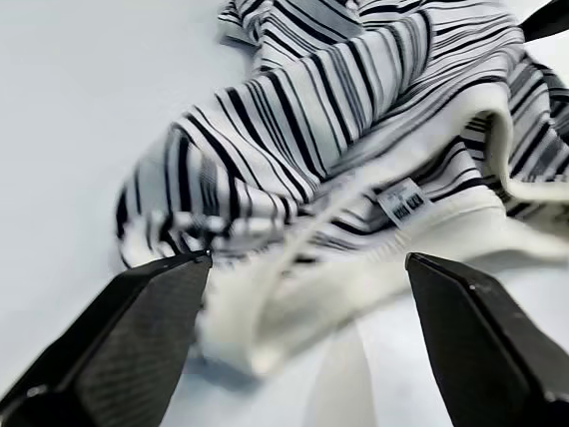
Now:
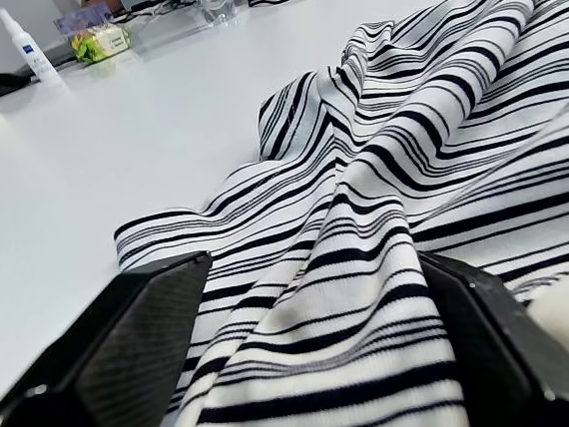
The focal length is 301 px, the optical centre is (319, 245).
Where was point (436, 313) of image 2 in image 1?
moved
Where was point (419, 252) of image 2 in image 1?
moved
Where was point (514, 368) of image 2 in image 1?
on the gripper
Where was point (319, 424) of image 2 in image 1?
out of view
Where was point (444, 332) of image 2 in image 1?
moved
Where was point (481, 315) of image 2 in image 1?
on the gripper
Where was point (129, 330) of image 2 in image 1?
on the gripper
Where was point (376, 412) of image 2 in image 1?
out of view
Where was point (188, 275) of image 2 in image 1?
on the gripper
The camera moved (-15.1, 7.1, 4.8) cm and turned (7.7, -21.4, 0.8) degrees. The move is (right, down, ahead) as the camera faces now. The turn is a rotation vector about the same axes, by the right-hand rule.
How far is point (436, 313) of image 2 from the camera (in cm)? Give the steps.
Same point in image 1: it moved, so can't triangulate
Estimated depth ≈ 7.2 cm
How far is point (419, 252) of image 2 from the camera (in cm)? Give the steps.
Same point in image 1: it moved, so can't triangulate
Estimated depth ≈ 8.8 cm
